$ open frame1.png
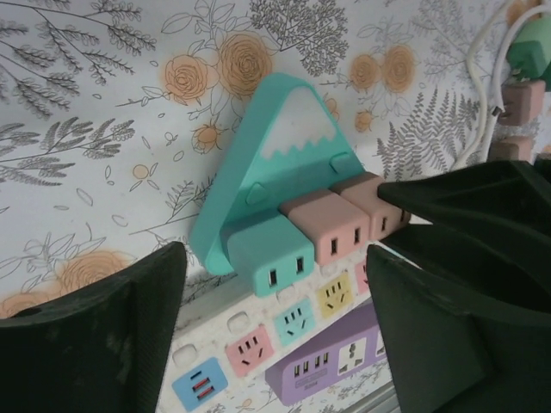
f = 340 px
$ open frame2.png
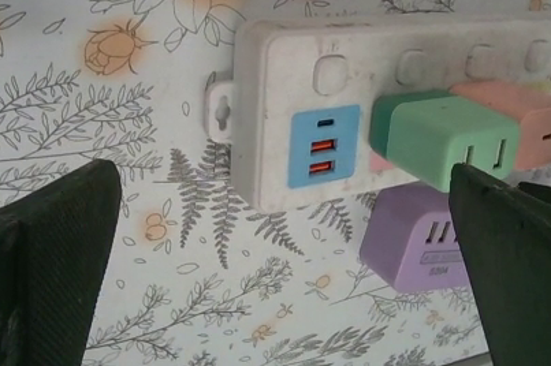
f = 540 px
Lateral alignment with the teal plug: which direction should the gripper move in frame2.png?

right

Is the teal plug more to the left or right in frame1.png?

right

